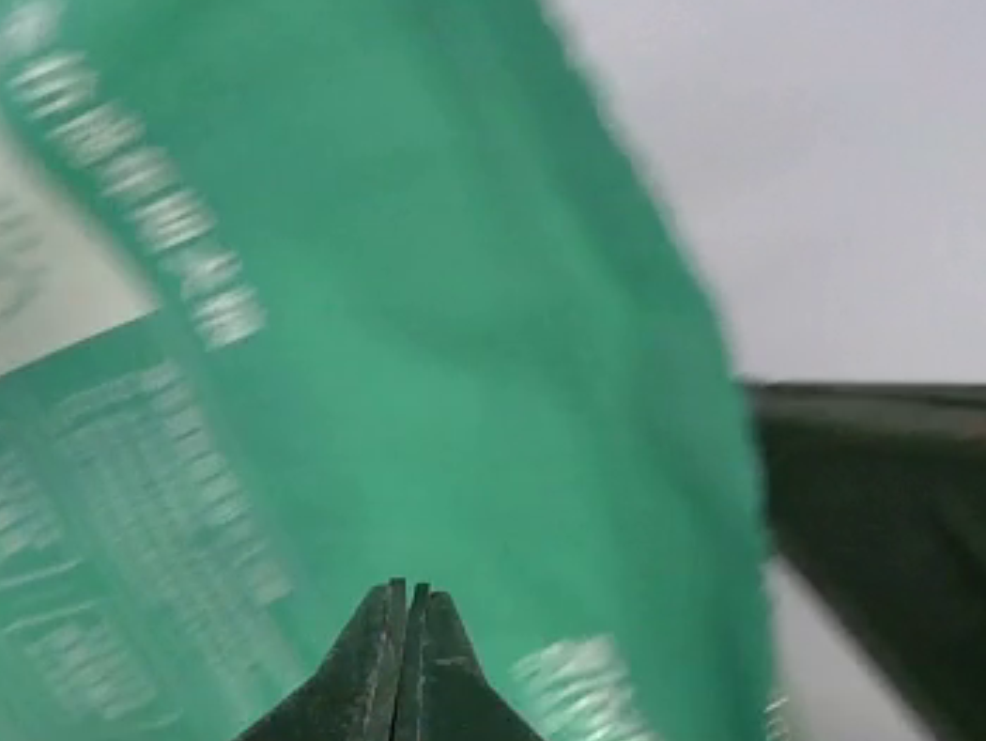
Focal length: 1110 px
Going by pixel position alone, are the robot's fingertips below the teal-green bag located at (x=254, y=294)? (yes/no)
Yes
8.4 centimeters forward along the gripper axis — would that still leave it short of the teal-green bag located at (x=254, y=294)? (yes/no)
No
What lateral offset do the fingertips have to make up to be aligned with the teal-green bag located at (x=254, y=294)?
Left: 2.6 centimeters
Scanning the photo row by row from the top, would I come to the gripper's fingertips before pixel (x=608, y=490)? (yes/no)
No
